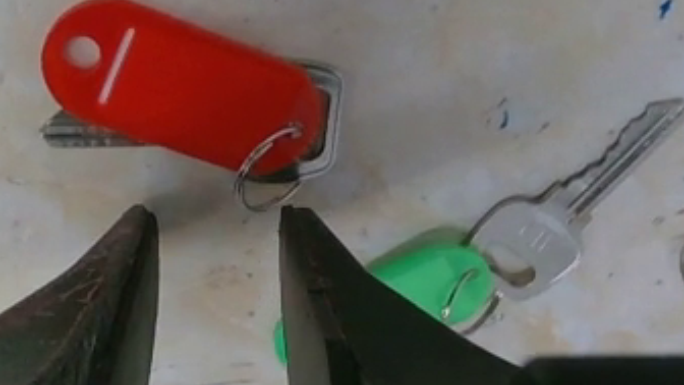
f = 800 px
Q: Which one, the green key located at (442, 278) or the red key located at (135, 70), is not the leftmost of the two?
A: the green key
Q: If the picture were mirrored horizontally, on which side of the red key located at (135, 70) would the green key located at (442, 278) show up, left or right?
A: left
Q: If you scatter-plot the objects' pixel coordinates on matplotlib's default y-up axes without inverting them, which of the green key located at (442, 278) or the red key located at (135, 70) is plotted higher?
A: the green key
